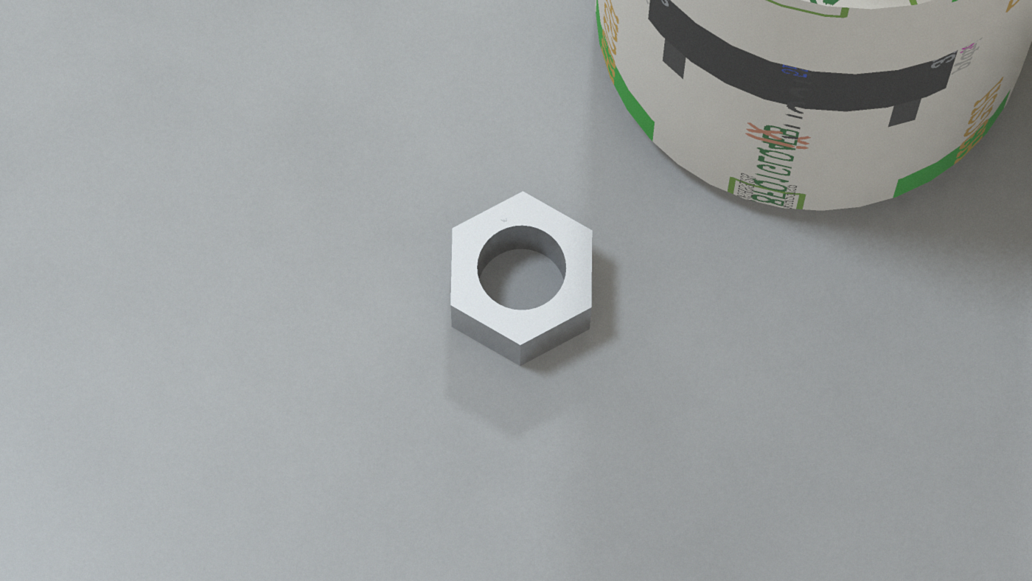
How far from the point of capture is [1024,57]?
67.9 cm

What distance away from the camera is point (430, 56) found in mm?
701

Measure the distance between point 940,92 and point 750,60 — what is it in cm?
3.7

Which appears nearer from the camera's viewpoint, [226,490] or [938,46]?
[938,46]

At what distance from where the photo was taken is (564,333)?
0.678 metres

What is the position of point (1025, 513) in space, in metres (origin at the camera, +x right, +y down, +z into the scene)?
(0.093, 0.041, 0.674)

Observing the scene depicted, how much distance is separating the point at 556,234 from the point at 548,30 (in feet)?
0.157

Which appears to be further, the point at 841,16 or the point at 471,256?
the point at 471,256

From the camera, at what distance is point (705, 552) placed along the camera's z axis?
0.671 meters

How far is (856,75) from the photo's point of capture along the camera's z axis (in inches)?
24.39

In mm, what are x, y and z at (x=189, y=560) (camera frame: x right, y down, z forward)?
(-59, 49, 670)

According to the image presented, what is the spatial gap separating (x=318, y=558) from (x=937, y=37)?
0.498 feet

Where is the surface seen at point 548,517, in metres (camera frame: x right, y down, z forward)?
(0.006, 0.042, 0.673)

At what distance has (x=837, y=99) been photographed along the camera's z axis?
2.069 ft

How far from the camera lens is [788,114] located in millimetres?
640

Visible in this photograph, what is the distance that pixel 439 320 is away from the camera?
26.96 inches

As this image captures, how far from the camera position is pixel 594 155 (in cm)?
69.5

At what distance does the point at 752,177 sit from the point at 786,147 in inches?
0.77

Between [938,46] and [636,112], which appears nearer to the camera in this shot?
[938,46]

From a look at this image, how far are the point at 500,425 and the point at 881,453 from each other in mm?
70

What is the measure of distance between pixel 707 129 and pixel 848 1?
0.076 metres
